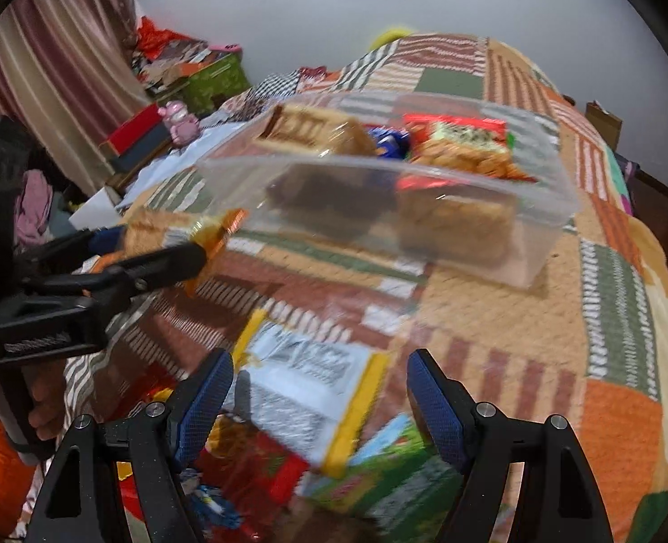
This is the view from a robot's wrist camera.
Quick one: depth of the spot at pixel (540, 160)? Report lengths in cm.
Looks like 15.3 centimetres.
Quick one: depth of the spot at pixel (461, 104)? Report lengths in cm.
Looks like 20.7 centimetres.
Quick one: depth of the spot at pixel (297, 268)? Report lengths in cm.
Looks like 19.3 centimetres.
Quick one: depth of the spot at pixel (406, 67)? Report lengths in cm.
Looks like 39.2 centimetres.
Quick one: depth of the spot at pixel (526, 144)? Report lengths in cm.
Looks like 18.6 centimetres.
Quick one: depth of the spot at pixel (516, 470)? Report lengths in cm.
Looks like 8.7 centimetres.
